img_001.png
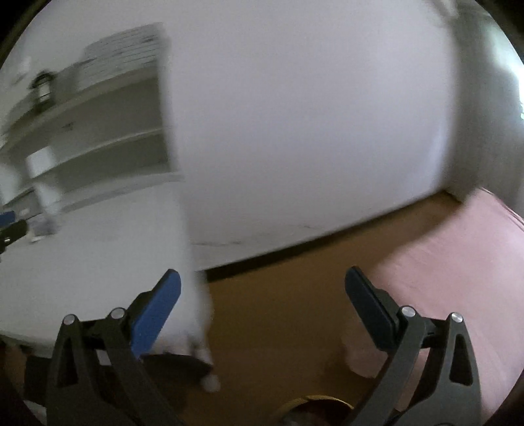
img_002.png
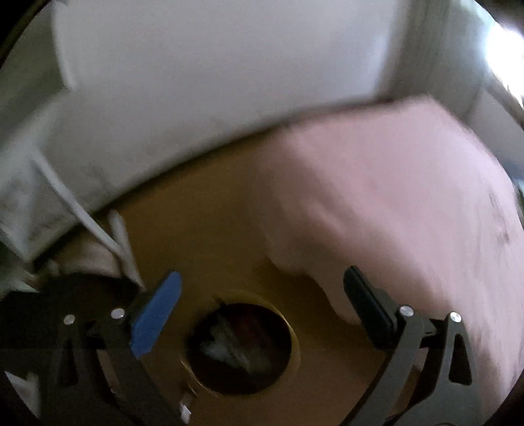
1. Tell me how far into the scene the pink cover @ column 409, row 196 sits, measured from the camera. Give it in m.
0.381 m
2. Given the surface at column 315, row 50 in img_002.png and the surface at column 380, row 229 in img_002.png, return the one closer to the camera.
the surface at column 380, row 229 in img_002.png
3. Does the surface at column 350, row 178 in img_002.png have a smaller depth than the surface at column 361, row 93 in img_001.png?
yes
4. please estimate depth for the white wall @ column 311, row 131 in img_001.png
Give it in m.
0.731 m
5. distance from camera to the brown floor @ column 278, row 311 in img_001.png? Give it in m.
0.818 m
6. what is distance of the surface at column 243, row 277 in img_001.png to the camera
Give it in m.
0.985 m
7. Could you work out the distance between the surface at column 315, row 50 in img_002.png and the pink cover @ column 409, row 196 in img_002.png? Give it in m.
1.038 m
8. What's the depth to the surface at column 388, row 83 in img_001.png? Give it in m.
0.705 m
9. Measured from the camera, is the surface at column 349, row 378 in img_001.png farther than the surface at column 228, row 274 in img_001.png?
no
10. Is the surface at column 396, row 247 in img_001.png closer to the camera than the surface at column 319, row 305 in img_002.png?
no
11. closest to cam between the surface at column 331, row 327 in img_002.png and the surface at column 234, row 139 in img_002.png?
the surface at column 331, row 327 in img_002.png
